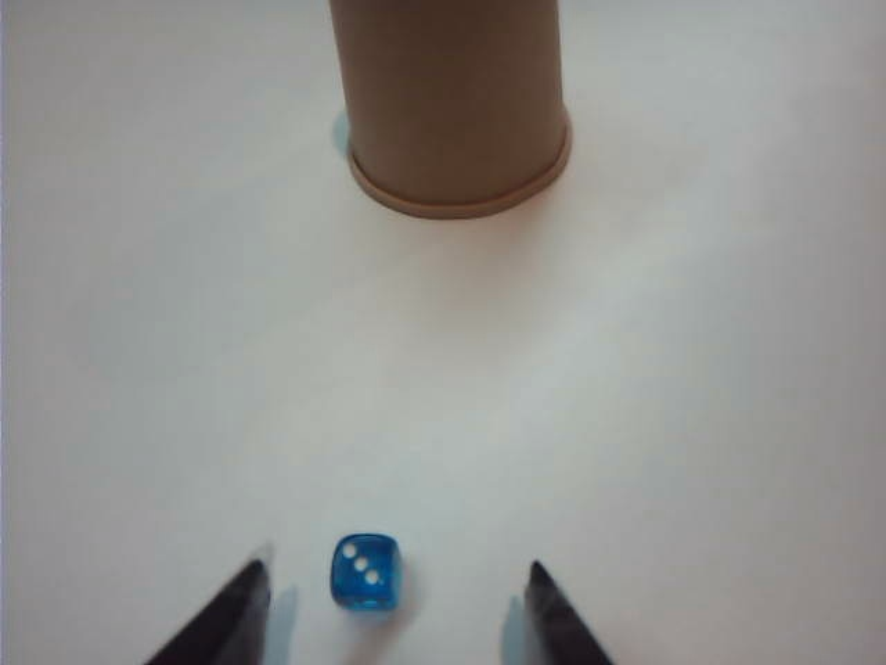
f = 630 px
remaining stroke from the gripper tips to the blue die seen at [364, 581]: 1.5 centimetres.
